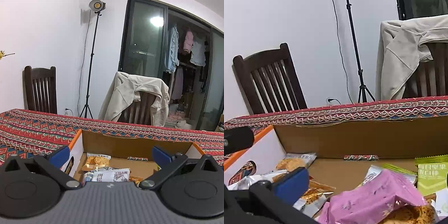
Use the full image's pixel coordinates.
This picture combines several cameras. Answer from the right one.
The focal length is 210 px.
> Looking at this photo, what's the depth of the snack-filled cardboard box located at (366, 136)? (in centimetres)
About 31.4 centimetres.
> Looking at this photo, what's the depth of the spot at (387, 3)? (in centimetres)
About 156.2 centimetres.
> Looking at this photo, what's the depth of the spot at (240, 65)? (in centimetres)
About 81.1 centimetres.
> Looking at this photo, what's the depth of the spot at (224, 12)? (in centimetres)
About 75.3 centimetres.
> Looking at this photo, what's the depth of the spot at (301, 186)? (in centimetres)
About 12.3 centimetres.
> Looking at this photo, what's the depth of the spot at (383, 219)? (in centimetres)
About 14.3 centimetres.
